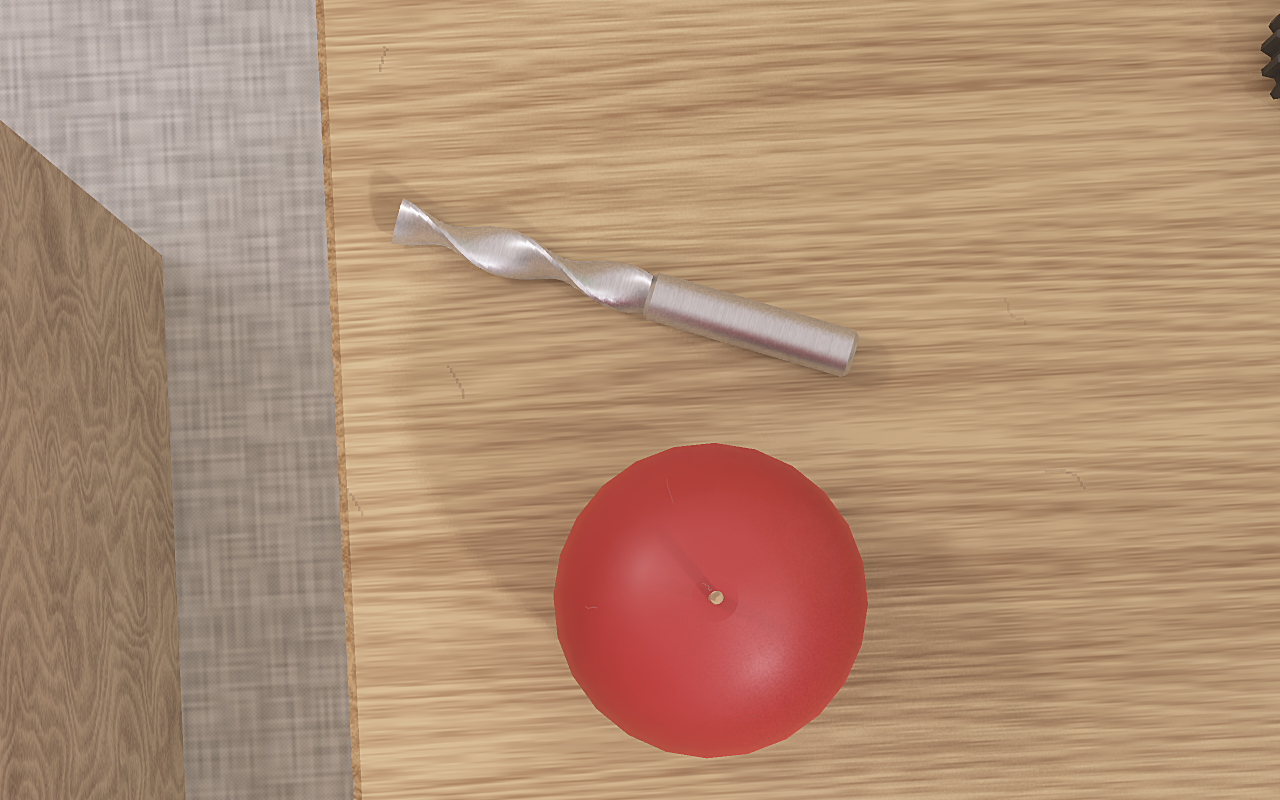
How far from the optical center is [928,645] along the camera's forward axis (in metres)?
0.61

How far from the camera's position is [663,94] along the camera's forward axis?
0.62 m

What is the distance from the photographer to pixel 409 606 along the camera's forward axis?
0.61 metres

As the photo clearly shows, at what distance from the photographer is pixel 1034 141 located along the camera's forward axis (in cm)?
61.7

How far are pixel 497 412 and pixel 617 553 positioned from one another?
0.07 meters

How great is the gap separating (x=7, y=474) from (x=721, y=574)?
0.63m

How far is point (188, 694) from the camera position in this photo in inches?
60.40

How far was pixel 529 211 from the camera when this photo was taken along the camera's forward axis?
615 mm

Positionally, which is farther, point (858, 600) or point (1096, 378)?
point (1096, 378)

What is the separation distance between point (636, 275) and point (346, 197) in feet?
0.21

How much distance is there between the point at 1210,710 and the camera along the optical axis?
1.992 ft

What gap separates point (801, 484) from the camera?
0.57 meters

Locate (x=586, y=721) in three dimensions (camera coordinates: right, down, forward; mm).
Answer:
(-11, 68, 606)

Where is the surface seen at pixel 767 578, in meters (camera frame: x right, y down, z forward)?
(0.025, 0.035, 0.551)

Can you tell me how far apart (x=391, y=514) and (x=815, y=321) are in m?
0.10

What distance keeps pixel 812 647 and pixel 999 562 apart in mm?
70

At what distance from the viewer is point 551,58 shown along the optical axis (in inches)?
24.32

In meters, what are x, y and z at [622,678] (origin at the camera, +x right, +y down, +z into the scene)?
(-0.003, 0.054, 0.557)
